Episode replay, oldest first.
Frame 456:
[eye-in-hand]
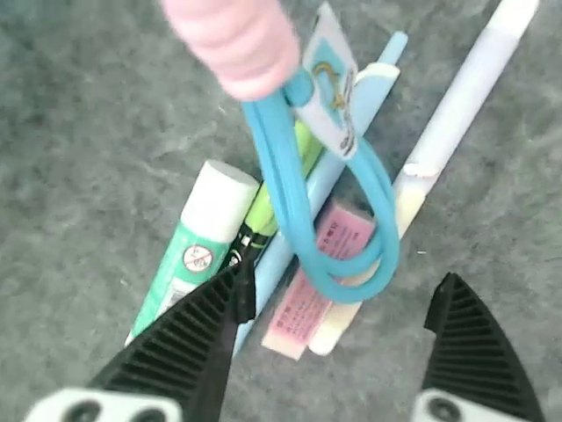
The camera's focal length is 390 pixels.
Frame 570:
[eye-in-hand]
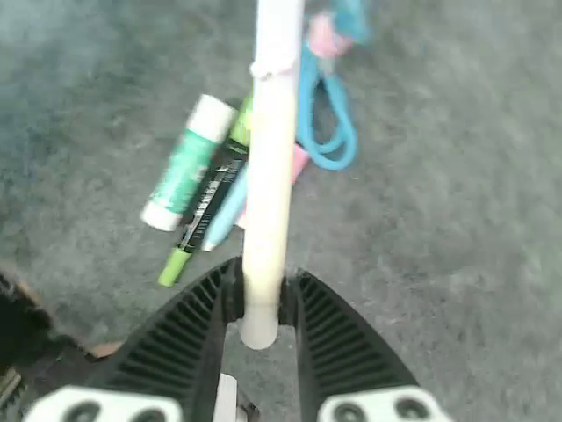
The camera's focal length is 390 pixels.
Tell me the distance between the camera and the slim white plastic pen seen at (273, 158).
Approx. 4.8 inches.
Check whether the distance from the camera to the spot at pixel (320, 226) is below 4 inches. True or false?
False.
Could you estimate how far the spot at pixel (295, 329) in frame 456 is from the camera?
Approx. 5.6 inches.
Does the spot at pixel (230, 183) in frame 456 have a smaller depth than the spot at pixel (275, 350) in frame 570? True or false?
True.
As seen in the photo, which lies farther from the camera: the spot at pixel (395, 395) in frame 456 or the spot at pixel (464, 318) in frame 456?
The spot at pixel (395, 395) in frame 456.
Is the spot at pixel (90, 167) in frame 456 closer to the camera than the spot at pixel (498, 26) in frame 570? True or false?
True.
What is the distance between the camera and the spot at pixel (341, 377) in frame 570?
Approx. 3.4 inches.
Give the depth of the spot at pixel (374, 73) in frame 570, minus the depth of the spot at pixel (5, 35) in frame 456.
4.4 inches.
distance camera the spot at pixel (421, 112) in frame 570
Approx. 9.9 inches.
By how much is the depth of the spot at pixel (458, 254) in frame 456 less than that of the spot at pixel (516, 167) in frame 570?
4.2 inches.
